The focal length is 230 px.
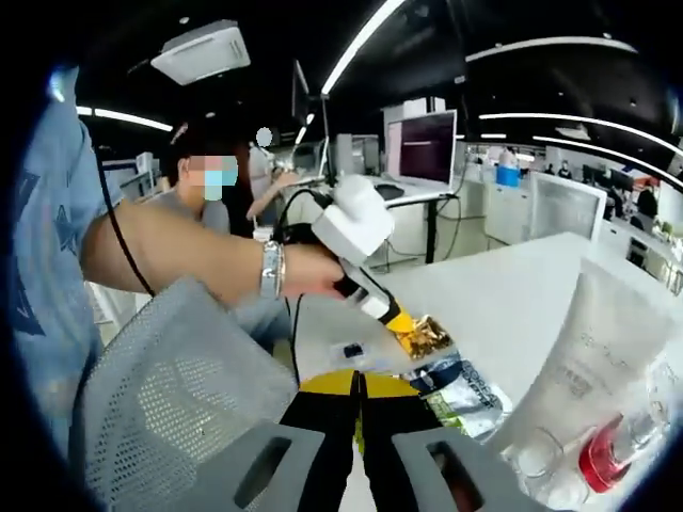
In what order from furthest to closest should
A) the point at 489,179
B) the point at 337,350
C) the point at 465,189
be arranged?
the point at 465,189 → the point at 489,179 → the point at 337,350

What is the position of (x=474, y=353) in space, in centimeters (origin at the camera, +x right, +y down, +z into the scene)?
(14.9, 10.9, 24.1)

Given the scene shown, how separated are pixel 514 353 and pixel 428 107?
758 millimetres

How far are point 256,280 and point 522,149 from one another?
5.722 m

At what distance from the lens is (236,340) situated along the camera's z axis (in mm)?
180

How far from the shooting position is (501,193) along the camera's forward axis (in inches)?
90.09

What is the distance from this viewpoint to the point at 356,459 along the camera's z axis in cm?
14.3

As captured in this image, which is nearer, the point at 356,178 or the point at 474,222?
the point at 356,178

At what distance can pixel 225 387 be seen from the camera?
143mm

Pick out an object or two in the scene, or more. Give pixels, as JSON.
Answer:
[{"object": "small glass jar", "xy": [534, 457]}, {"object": "tall white tube", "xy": [592, 352]}]

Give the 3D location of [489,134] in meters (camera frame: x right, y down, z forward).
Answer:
(2.957, -2.917, 3.714)

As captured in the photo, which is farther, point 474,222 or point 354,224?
point 474,222

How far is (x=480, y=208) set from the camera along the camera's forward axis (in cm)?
308.6

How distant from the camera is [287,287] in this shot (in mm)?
229

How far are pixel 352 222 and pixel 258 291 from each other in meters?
0.120

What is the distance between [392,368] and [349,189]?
0.199m

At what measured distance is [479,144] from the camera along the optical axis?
388.8 centimetres

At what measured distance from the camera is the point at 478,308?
32.0 centimetres
